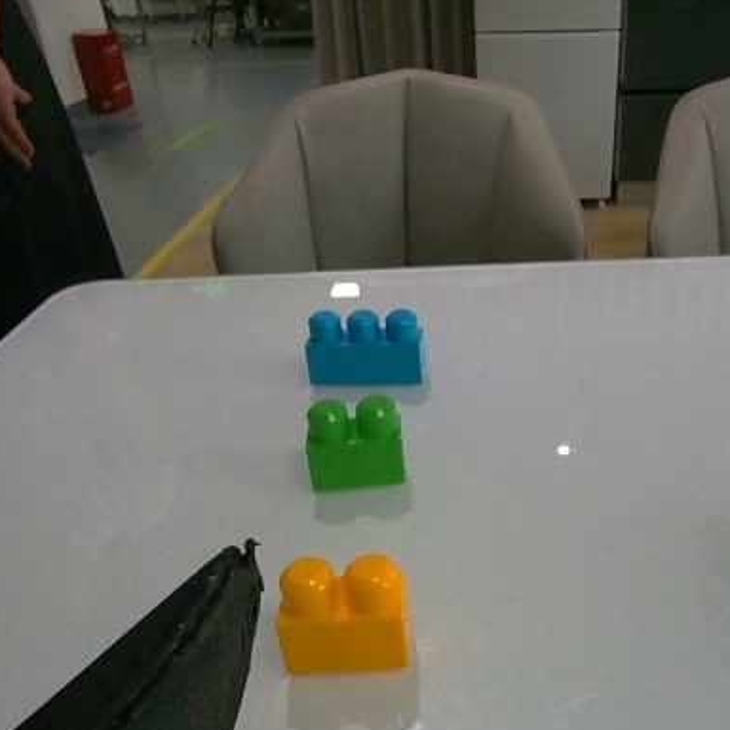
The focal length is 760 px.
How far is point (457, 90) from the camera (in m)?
1.013
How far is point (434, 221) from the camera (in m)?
1.045
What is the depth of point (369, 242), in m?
1.061
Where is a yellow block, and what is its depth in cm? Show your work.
Pixel: (341, 613)
Edge pixels: (277, 618), (407, 611)
Apparent span = sqrt((407 - 277)^2 + (618 - 611)^2) = 130 px
True span ≈ 6.3 cm
Depth = focal length * true span / apparent span = 760 * 6.3 / 130 = 36.8 cm
